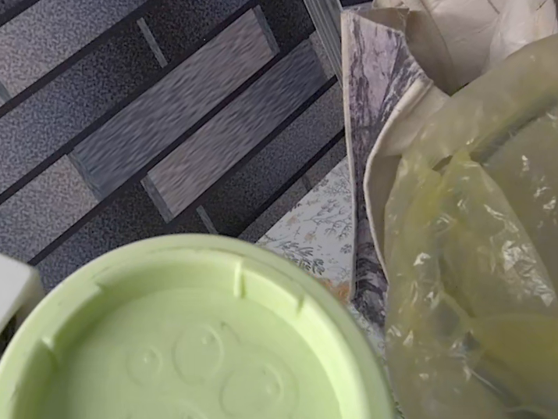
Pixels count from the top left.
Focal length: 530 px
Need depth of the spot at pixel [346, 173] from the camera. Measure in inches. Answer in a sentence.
Its depth is about 33.9 in.
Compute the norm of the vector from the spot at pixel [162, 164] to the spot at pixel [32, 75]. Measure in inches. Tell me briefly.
roughly 8.7 in
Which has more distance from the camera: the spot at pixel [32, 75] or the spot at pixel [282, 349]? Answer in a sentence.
The spot at pixel [32, 75] is further away.
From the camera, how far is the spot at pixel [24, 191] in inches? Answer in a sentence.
The spot at pixel [24, 191] sits about 25.3 in away.
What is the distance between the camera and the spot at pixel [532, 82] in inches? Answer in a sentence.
That's 11.7 in.
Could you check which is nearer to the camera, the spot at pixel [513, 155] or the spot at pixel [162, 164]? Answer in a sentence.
The spot at pixel [513, 155] is the nearer one.
